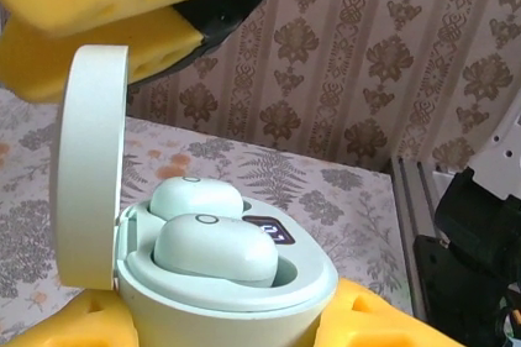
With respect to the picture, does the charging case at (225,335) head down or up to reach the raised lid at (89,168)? Up
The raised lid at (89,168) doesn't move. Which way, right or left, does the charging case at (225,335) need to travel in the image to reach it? Left
